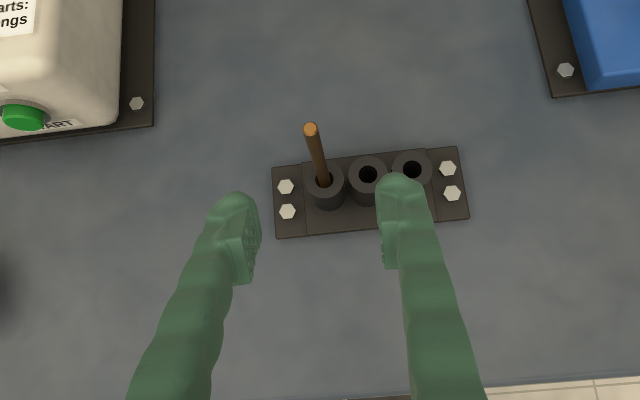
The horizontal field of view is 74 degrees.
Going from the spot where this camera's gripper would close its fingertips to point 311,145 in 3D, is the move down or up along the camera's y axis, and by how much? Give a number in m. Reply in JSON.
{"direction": "up", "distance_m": 0.034}

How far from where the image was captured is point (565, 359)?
29.1 centimetres

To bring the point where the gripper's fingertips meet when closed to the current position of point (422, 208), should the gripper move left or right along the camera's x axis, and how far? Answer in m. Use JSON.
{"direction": "right", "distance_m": 0.036}

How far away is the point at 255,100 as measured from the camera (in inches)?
14.32

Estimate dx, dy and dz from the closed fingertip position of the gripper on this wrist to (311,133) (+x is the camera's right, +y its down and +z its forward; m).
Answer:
(-0.003, -0.038, 0.034)

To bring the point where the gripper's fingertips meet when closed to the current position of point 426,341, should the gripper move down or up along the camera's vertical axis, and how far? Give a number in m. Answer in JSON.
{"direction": "down", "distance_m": 0.023}

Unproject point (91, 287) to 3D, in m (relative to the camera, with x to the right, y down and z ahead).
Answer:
(-0.182, 0.070, 0.336)

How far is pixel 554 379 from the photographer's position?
0.290 meters

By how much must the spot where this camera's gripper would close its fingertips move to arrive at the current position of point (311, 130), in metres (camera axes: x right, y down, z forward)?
(-0.003, -0.039, 0.034)

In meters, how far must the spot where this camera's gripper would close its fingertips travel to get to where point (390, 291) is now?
0.162

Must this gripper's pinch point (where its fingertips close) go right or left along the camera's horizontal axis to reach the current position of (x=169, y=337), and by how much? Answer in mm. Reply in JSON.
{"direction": "left", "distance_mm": 33}

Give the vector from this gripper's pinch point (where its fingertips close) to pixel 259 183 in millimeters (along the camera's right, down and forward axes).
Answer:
(-48, -19, 171)

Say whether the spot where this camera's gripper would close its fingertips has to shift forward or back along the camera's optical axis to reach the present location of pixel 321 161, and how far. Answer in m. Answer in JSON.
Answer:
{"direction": "forward", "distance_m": 0.072}

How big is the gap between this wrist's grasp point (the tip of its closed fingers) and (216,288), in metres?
0.065

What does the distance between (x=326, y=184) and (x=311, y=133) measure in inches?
3.36

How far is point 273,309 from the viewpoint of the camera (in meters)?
0.318

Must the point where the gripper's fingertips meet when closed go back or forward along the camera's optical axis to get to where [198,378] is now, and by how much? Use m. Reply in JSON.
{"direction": "back", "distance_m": 0.086}

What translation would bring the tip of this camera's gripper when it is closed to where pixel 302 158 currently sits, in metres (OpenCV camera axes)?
(-0.013, -0.039, 0.173)
